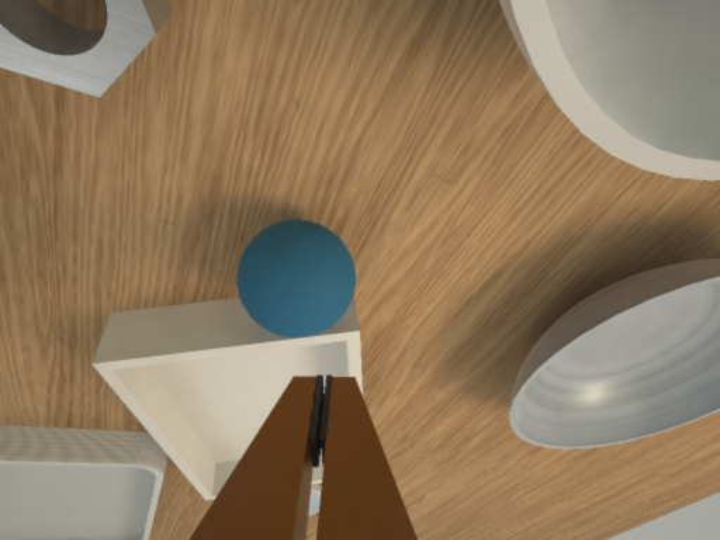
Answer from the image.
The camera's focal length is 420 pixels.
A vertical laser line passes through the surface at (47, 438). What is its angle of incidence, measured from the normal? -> Around 90 deg.
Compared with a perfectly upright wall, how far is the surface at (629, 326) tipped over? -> Around 90 deg.
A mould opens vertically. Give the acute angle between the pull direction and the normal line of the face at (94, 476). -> Around 0 deg.
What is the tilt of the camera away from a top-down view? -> Around 44 deg.
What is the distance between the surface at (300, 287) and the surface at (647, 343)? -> Around 23 cm.
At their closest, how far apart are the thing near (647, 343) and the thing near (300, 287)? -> Around 10 cm.
